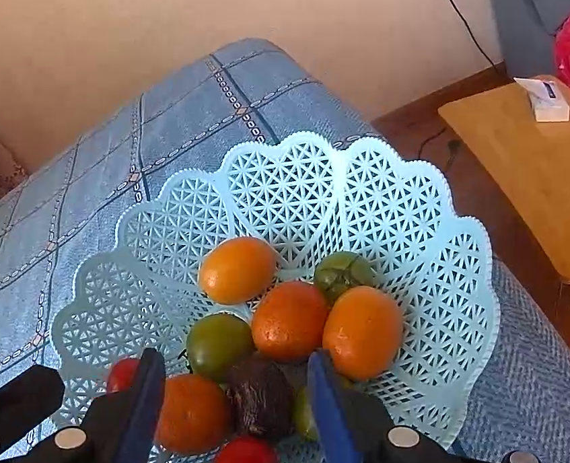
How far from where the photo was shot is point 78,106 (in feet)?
3.708

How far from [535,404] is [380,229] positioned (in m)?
0.119

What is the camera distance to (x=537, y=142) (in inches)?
31.52

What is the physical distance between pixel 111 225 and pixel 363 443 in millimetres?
348

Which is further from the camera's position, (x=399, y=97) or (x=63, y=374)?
(x=399, y=97)

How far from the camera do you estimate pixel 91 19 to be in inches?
38.60

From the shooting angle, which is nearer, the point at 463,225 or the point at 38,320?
the point at 463,225

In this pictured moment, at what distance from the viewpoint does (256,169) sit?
0.828 ft

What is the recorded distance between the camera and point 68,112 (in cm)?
113.0

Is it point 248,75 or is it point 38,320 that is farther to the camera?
point 248,75

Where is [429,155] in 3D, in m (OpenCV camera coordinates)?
(0.466, -0.245, 1.263)

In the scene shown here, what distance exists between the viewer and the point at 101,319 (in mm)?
216

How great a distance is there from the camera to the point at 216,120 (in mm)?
408

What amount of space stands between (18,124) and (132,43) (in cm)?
45.5

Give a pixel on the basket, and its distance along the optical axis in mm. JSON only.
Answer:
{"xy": [433, 247], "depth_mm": 185}

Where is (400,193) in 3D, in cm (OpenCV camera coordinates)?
(5.9, -2.0, 20.6)

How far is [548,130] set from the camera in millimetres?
806

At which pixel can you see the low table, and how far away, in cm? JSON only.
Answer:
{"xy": [568, 180], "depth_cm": 70.3}

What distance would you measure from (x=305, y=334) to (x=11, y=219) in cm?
54.7
